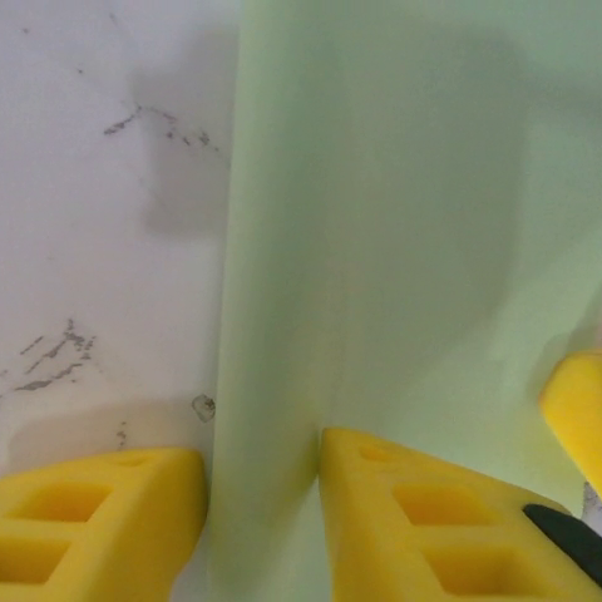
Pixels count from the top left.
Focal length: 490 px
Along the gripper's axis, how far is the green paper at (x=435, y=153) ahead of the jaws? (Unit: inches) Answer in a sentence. Looking down the gripper's axis, the fingertips are behind the green paper at (x=435, y=153) by 0.8 in.
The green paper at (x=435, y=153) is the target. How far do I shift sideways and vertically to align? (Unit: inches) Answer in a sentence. Aligning the claw with the green paper at (x=435, y=153) in the gripper's own frame takes 1.3 in right and 2.1 in up.
